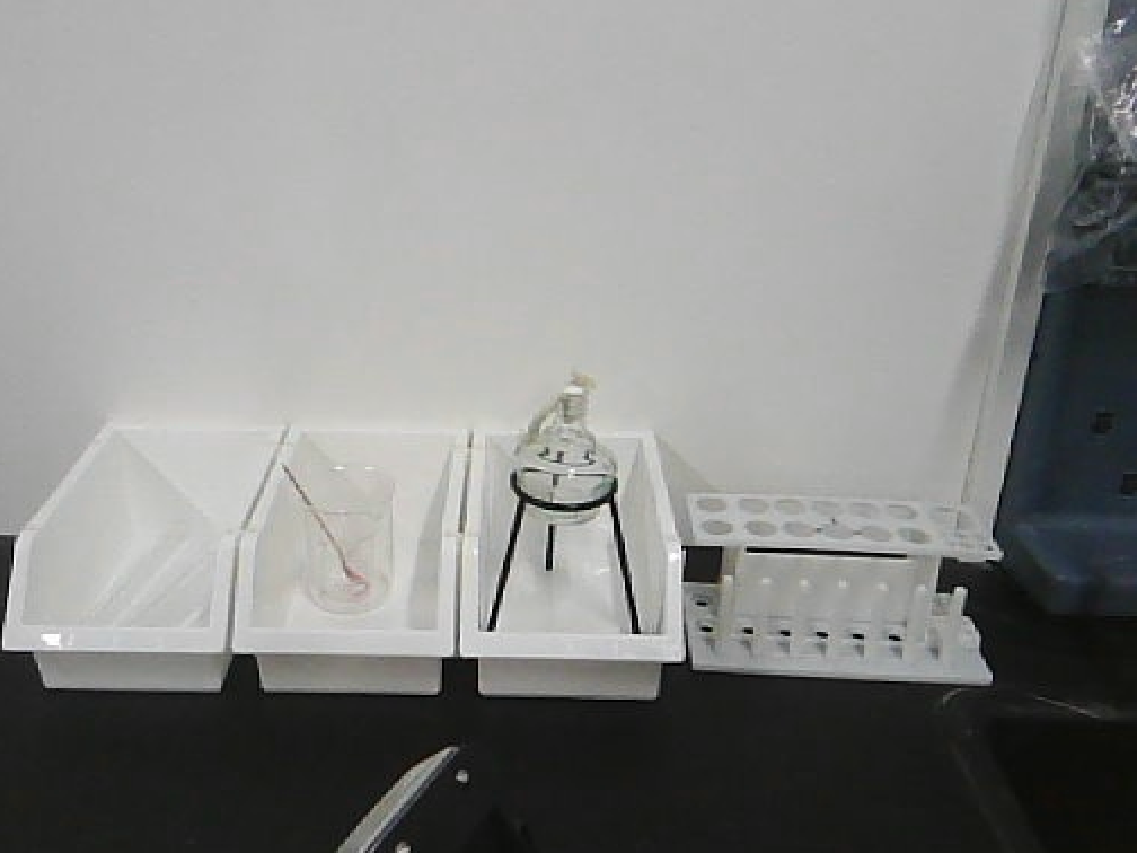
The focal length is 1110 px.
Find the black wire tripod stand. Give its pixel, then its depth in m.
(610, 502), 0.959 m
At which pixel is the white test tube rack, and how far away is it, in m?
(822, 585), 0.864 m
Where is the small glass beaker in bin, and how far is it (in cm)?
(353, 508), 96.3 cm
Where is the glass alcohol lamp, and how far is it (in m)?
(560, 479), 0.832 m
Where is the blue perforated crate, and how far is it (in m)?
(1104, 511), 0.930 m
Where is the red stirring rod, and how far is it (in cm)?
(357, 576), 92.1 cm
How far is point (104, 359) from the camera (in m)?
0.936
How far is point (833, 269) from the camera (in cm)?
88.3
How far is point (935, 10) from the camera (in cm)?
80.5
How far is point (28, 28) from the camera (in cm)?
83.1
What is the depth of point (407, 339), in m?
0.921
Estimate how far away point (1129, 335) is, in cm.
86.3
